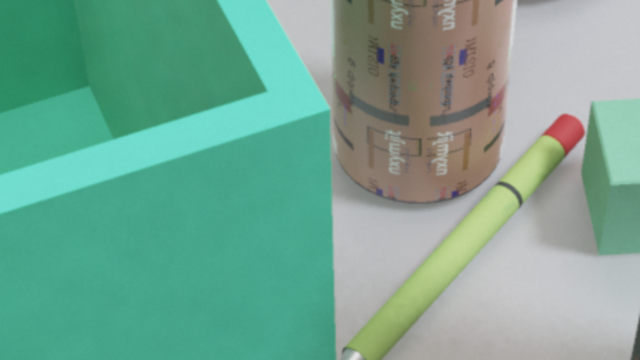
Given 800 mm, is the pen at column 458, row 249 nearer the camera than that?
Yes

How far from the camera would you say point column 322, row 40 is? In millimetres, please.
It's roughly 565 mm from the lens.

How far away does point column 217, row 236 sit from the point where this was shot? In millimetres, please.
Depth: 321 mm.

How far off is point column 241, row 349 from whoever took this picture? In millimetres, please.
About 350 mm.

